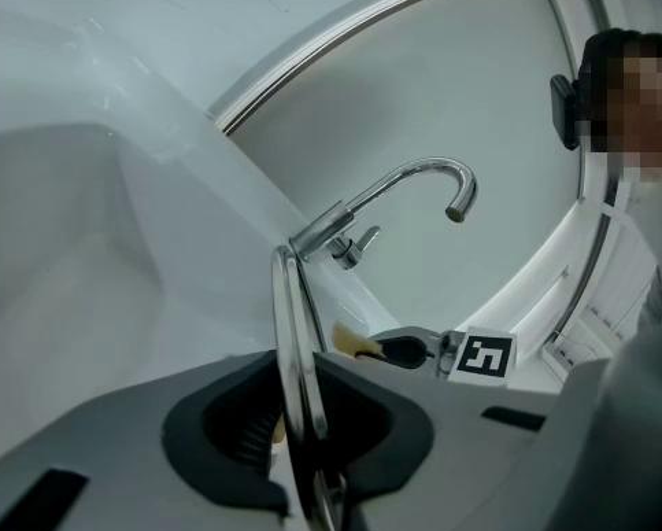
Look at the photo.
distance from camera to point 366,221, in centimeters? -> 58.0 cm
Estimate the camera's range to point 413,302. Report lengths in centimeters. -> 87.9 cm
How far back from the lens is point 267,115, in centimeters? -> 35.6 cm
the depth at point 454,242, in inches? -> 30.1 in
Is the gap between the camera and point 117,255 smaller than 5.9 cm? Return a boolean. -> False
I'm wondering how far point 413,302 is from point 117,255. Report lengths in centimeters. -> 94.7 cm
